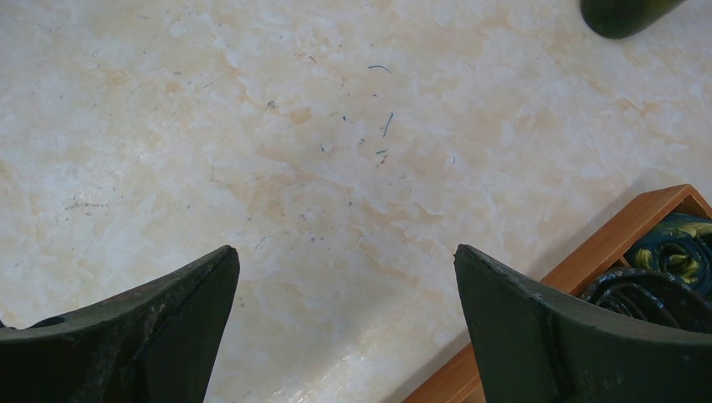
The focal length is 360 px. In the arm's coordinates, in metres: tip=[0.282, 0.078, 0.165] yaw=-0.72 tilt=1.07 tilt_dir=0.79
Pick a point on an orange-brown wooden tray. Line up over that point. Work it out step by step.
Orange-brown wooden tray: at (579, 265)
Where the gripper would land: (329, 265)
Error right in the image ≈ 0.195 m
Error up in the image ≈ -0.001 m
Image right, in the arm's axes = (cos(yaw), sin(yaw)) = (cos(-0.72), sin(-0.72)) = (0.752, -0.659)
Image up, in the arm's axes = (-sin(yaw), cos(yaw)) = (0.659, 0.752)
Move = error right × image right + error up × image up = 0.195 × (0.752, -0.659) + (-0.001) × (0.659, 0.752) = (0.146, -0.129) m
Goal = tip + move = (0.282, 0.078) + (0.146, -0.129) = (0.428, -0.051) m
Length of the move = √(0.146² + (-0.129)²) = 0.195 m
Lined up before moving (within 0.02 m)? 0.195 ≥ 0.02, so no
